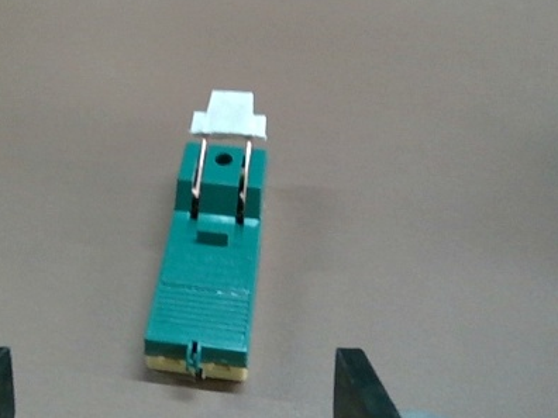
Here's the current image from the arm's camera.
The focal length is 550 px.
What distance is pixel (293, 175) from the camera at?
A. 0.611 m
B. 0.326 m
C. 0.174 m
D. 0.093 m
B
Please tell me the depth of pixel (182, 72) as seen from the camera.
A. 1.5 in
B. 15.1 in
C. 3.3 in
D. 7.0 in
B
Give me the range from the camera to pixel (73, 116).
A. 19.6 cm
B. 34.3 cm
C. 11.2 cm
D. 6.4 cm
B
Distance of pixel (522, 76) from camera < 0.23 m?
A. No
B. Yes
A
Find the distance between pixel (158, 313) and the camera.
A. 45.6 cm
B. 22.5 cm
B
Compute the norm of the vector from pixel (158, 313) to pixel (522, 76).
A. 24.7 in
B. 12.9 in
B
